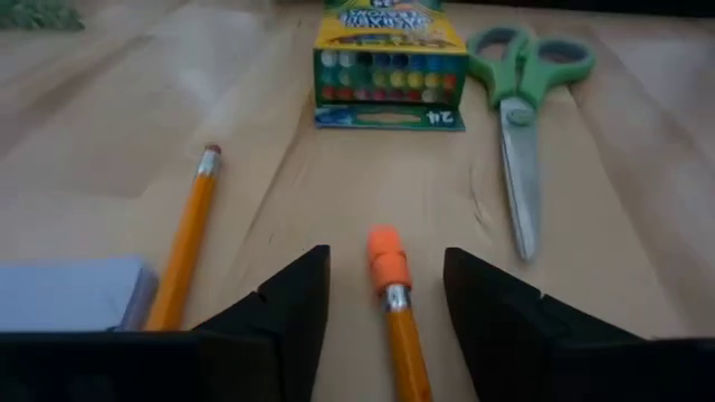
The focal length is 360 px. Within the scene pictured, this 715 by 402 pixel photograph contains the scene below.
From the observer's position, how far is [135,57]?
8.83 inches

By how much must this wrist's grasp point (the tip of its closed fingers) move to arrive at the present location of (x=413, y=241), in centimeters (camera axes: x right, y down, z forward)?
(0.8, -0.6, 1.3)

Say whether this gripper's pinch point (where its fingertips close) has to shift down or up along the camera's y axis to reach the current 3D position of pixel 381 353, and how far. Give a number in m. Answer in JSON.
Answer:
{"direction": "down", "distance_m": 0.020}

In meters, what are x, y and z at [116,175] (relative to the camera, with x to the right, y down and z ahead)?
(-0.098, -0.011, 0.144)

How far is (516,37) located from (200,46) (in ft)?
0.684

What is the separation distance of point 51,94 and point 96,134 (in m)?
0.056

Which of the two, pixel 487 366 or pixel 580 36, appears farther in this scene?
pixel 580 36

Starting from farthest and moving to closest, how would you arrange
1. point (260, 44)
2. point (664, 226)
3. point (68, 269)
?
point (260, 44) > point (664, 226) > point (68, 269)

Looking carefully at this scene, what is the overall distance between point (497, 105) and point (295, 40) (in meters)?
0.144

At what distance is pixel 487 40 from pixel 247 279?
22.4 cm

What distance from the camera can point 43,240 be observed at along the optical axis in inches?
4.70

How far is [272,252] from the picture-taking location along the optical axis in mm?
118

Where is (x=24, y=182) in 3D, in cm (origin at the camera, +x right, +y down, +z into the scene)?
(-13.2, -0.9, 14.0)

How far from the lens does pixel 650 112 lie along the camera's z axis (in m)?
0.188

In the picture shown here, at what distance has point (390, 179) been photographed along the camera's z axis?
145 millimetres

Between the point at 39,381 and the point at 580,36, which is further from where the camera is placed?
the point at 580,36

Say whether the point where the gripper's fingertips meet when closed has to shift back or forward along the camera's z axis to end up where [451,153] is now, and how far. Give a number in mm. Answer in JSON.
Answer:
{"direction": "forward", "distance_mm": 48}

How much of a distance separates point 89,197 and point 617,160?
0.216m

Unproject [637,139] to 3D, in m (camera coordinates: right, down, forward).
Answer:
(0.131, -0.031, 0.169)

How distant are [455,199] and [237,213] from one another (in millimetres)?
81

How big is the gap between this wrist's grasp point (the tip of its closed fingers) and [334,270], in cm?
1.9

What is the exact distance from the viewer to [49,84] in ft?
0.647

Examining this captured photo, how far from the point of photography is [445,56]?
6.43 inches

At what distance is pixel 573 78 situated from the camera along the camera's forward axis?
205mm

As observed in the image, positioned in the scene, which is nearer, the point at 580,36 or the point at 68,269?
the point at 68,269

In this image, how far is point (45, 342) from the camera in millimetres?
34

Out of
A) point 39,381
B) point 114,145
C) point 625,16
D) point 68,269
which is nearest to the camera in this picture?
point 39,381
